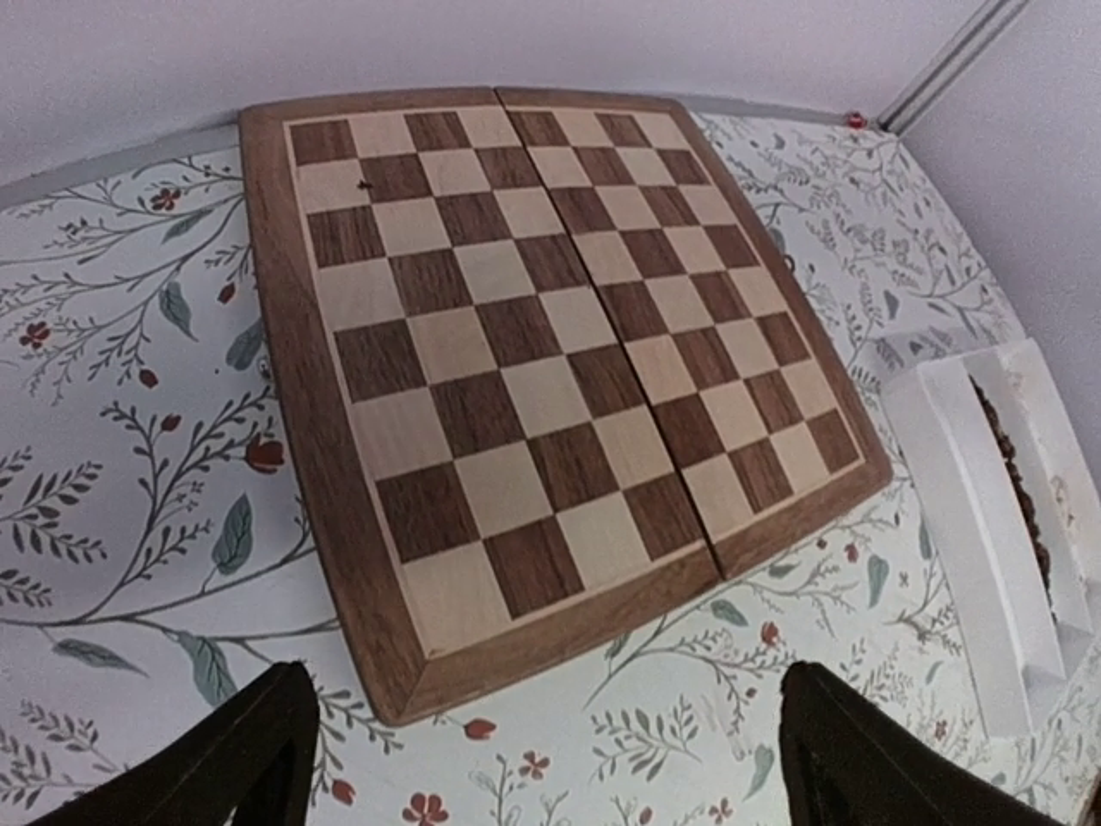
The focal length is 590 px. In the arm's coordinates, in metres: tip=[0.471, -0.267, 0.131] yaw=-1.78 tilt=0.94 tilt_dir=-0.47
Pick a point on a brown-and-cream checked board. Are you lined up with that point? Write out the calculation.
Brown-and-cream checked board: pixel (572, 403)
Where the gripper would land if lowered vertically: (448, 684)
Gap right in the image ≈ 0.045 m
Gap up in the image ≈ 0.110 m
Image right, in the arm's axes = (cos(yaw), sin(yaw)) = (cos(-1.78), sin(-1.78)) = (-0.208, -0.978)
Image up, in the arm's axes = (-sin(yaw), cos(yaw)) = (0.978, -0.208)
Move = gap right · image right + gap up · image up = 0.045 · (-0.208, -0.978) + 0.110 · (0.978, -0.208) = (0.098, -0.067) m
Target = tip + move = (0.471, -0.267) + (0.098, -0.067) = (0.569, -0.334) m
Length of the move = √(0.098² + (-0.067)²) = 0.119 m
Lined up (within 0.02 m)? 0.119 ≥ 0.02, so no
